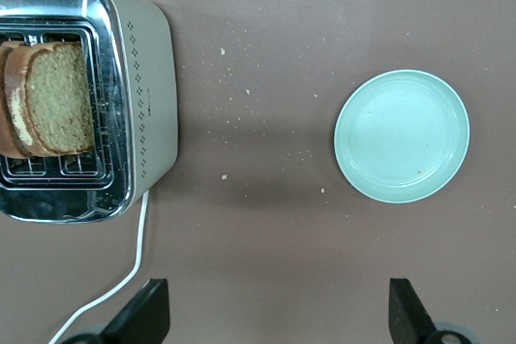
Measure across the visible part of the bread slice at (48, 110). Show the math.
Real size: about 10.0 cm
Endpoints: (40, 43), (55, 155)
Size in the image = sqrt((55 - 40)^2 + (155 - 43)^2) = 113 px
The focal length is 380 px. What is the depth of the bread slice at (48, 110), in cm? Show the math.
Distance from the camera = focal length * real size / size in the image = 380 * 10.0 / 113 = 33.6 cm
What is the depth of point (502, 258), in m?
0.619
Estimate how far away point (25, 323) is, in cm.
62.2
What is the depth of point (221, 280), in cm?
61.5
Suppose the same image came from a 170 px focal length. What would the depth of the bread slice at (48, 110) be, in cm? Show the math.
Distance from the camera = focal length * real size / size in the image = 170 * 10.0 / 113 = 15.0 cm
